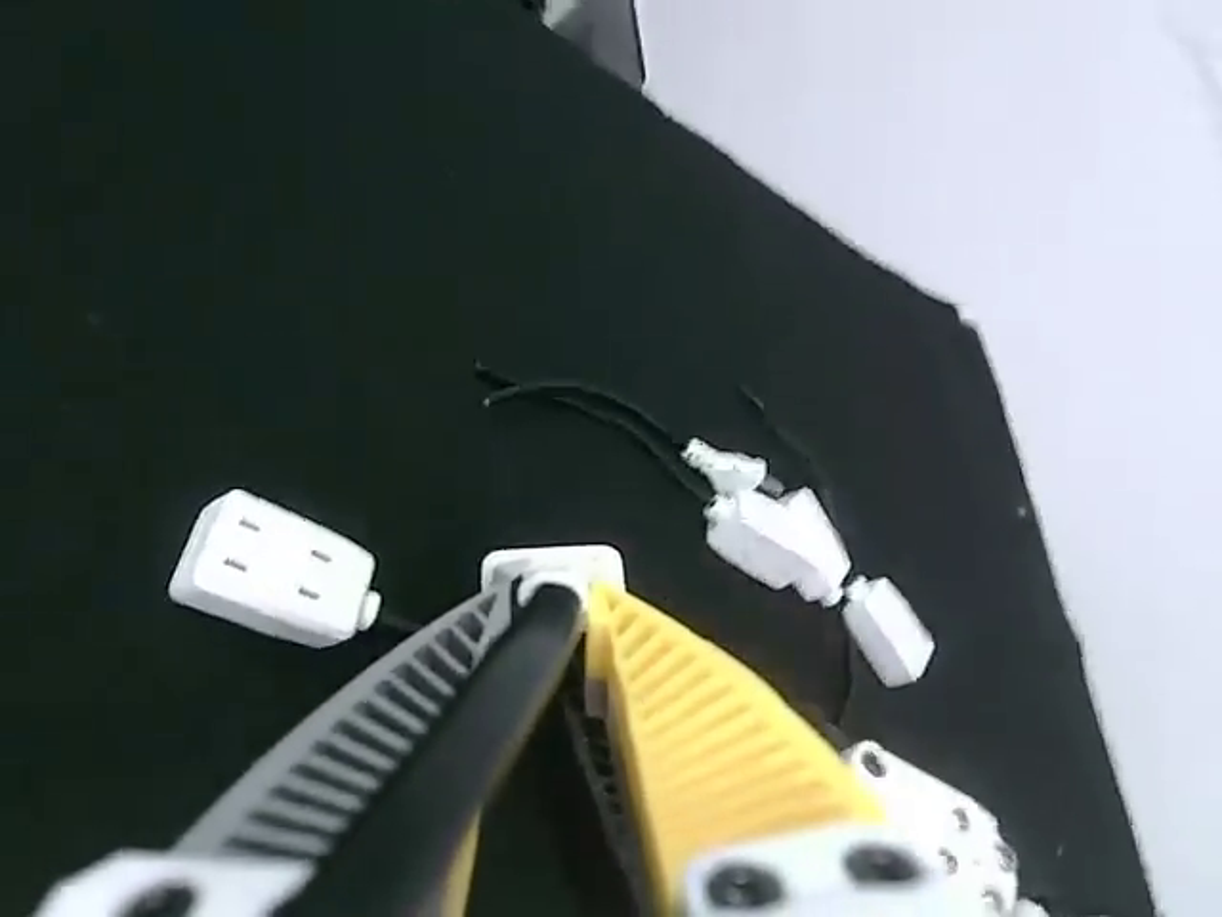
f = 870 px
Operator: Measure the white outlet socket at 273,566 for me, longest side. Report lengths in inches. Roughly is fine. Format: JSON
Robot: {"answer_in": 2}
Operator: Would you say the white outlet socket at 273,566 is wider than 3 in? Format: JSON
Robot: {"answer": false}
Operator: Need the farther of the white two-prong plug at 550,570 and the white outlet socket at 273,566 from the camera. Format: JSON
Robot: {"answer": "white outlet socket"}
